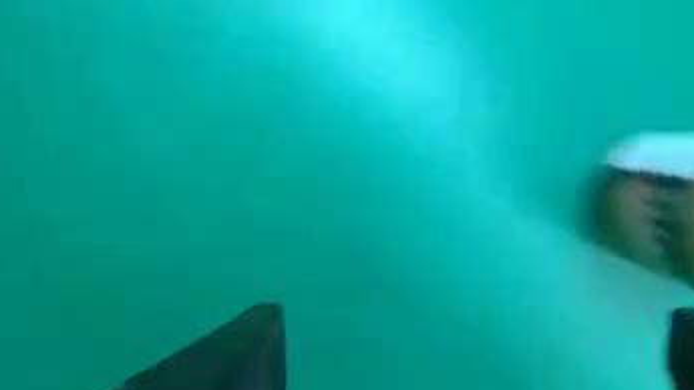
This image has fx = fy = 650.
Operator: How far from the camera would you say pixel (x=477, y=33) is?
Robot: It's 0.277 m away.
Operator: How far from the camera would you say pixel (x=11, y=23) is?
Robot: It's 0.272 m away.
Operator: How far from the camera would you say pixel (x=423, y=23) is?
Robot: It's 0.276 m away.
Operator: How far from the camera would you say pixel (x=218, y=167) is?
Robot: It's 0.279 m away.
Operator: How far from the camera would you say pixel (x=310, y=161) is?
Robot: It's 0.279 m away.
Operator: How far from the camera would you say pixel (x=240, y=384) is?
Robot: It's 0.084 m away.
